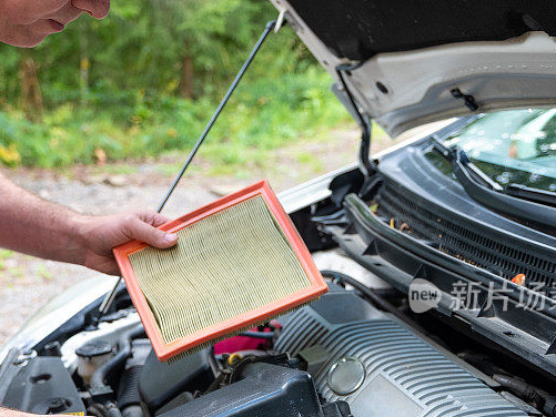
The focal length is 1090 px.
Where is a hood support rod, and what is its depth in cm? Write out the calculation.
Position in the image: (202, 136)
Opposite edges: (98, 318), (280, 12)
Span in the image = sqrt((280 - 98)^2 + (318 - 12)^2) = 356 px
Real span: about 58.7 cm
Depth = focal length * real span / span in the image = 1090 * 58.7 / 356 = 179.7 cm
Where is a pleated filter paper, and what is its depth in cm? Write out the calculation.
Position in the image: (220, 273)
Opposite edges: (138, 308), (300, 237)
Span in the image = sqrt((300 - 138)^2 + (308 - 237)^2) = 177 px
Real span: about 25.1 cm
Depth = focal length * real span / span in the image = 1090 * 25.1 / 177 = 154.6 cm
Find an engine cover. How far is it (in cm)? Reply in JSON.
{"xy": [412, 397], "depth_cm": 145.8}
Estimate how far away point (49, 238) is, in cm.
177.1
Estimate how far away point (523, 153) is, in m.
1.732
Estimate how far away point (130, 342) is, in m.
1.840
